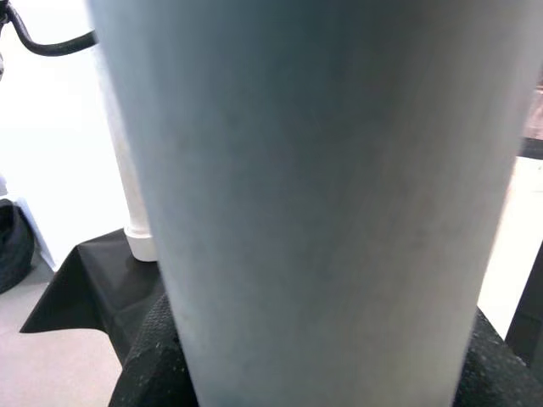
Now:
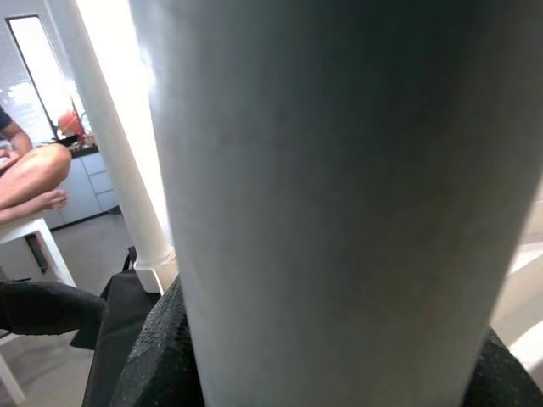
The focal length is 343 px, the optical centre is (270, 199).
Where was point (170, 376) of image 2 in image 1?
on the gripper
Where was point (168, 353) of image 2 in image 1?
on the gripper
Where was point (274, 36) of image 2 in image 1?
out of view
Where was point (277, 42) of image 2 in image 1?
out of view
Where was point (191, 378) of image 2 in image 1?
on the gripper
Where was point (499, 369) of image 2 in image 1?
on the gripper
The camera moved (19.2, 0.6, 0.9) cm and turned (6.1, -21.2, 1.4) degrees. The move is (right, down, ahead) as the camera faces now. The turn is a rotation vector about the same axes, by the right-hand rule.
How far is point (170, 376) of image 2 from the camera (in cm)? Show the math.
In image 1: it moves with the camera, so can't triangulate
Depth by eye ≈ 6.3 cm
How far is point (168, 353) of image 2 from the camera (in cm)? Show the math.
In image 1: it moves with the camera, so can't triangulate
Depth by eye ≈ 6.5 cm
